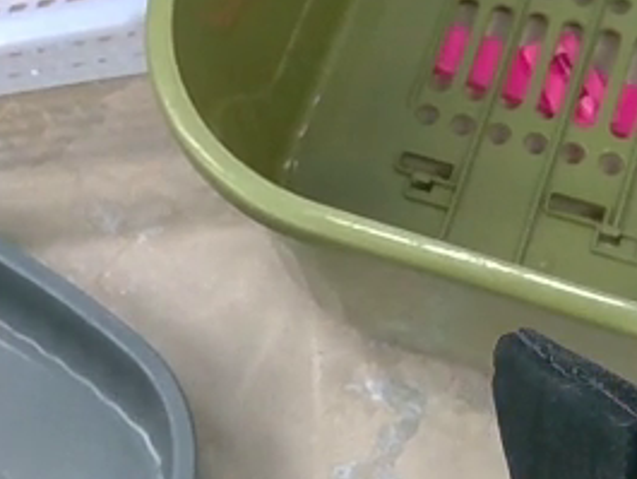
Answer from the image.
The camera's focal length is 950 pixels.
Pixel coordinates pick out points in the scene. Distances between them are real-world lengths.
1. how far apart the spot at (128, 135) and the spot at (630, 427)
0.378 meters
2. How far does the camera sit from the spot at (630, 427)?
0.105 meters
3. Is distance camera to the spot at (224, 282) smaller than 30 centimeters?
No
